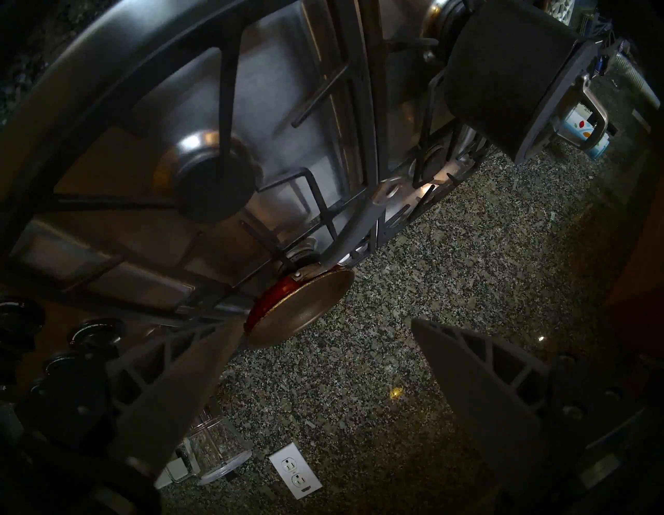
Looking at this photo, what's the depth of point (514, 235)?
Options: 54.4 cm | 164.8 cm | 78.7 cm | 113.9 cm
54.4 cm

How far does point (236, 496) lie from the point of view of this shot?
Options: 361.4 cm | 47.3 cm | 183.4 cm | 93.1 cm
47.3 cm

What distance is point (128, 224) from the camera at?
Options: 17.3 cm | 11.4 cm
17.3 cm

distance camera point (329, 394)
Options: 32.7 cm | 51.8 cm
51.8 cm

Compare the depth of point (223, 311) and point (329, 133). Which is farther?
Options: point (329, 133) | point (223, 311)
point (223, 311)

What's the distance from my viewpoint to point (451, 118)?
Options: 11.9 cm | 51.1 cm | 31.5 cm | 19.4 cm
31.5 cm

